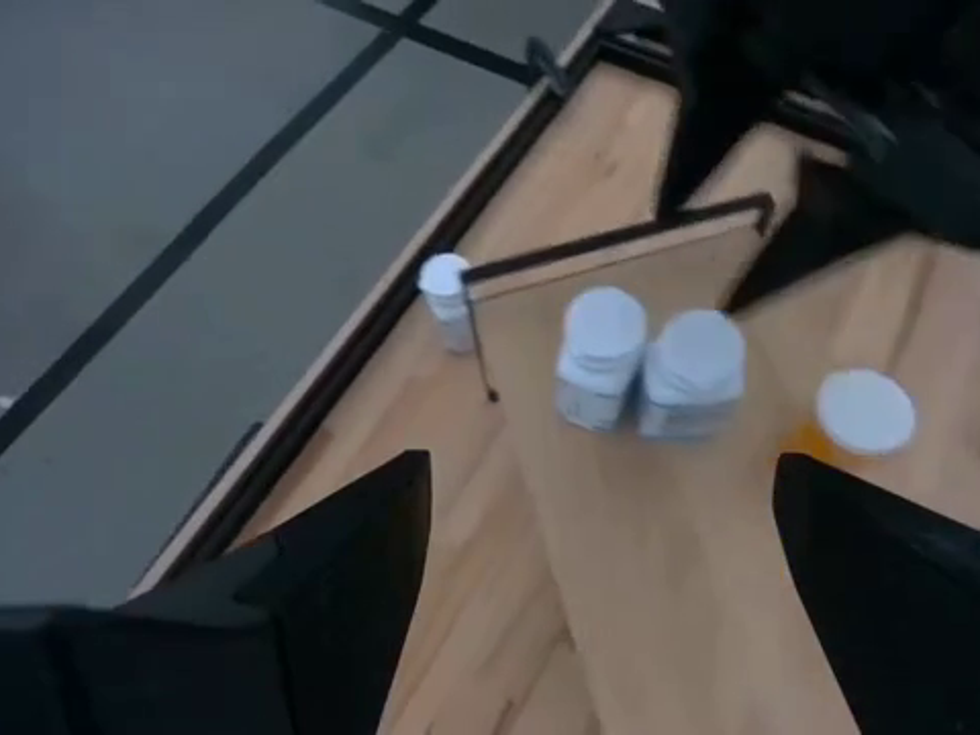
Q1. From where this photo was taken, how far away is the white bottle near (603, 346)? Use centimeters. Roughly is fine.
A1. It's roughly 31 cm from the lens.

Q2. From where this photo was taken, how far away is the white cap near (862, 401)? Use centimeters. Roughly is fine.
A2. It's roughly 31 cm from the lens.

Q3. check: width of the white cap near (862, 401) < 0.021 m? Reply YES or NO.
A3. NO

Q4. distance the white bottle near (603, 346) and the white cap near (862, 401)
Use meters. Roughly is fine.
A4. Looks like 0.13 m.

